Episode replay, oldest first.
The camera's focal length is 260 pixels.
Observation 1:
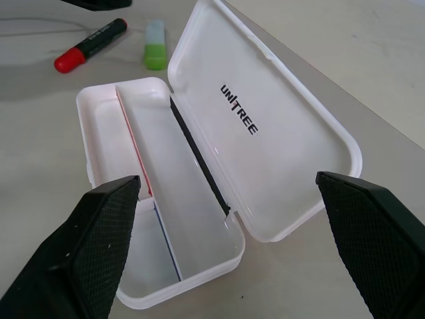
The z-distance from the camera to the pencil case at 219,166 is 20 centimeters.
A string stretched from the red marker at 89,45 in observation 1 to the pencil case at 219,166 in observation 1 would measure 23 centimeters.
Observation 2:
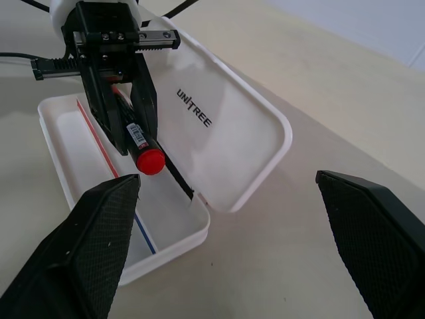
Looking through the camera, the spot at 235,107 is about 19 centimeters away.
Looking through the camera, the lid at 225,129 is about 19 centimeters away.
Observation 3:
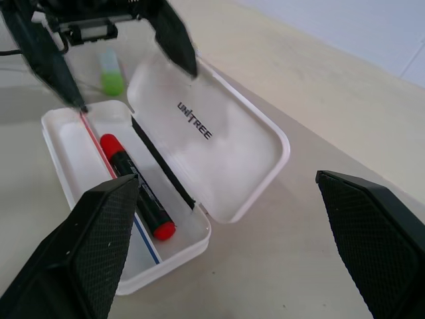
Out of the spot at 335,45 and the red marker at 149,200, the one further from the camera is the spot at 335,45.
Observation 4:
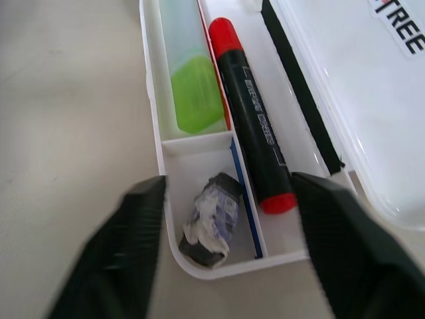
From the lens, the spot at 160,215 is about 10 centimeters away.
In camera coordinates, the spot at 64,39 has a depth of 18 centimeters.
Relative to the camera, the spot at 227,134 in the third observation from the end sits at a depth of 19 centimeters.
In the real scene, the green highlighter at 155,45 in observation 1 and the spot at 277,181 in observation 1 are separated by 25 centimeters, point to point.
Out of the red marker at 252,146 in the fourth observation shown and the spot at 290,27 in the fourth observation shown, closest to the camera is the red marker at 252,146 in the fourth observation shown.
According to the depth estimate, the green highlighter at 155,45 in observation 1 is 33 centimeters from the camera.
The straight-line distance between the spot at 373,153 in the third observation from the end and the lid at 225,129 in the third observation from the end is 22 centimeters.
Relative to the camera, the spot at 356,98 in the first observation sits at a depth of 32 centimeters.
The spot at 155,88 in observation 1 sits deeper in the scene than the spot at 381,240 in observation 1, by 20 centimeters.
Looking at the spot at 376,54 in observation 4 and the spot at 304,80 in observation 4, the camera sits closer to the spot at 376,54 in observation 4.
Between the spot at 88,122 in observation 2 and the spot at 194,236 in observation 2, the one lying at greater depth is the spot at 88,122 in observation 2.
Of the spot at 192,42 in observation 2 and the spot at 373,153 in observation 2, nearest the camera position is the spot at 192,42 in observation 2.
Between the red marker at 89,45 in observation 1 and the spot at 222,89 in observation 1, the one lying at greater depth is the red marker at 89,45 in observation 1.
